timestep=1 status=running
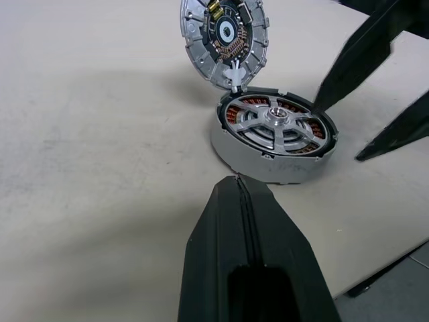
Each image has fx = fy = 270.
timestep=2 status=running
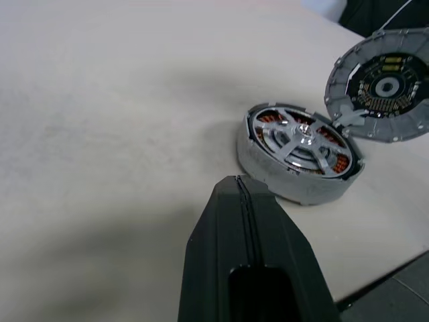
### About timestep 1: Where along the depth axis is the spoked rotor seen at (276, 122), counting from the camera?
About 19.7 centimetres.

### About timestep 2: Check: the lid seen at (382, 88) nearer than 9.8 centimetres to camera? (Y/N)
N.

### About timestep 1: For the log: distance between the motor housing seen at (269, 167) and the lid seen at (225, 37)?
About 11.3 centimetres.

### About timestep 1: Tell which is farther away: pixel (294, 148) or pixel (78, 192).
Pixel (294, 148).

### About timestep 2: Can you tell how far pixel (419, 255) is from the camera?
About 17.2 centimetres.

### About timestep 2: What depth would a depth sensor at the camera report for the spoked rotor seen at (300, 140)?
About 18.8 centimetres.

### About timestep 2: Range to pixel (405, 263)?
About 16.4 centimetres.

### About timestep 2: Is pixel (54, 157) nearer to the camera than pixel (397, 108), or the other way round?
Pixel (54, 157).

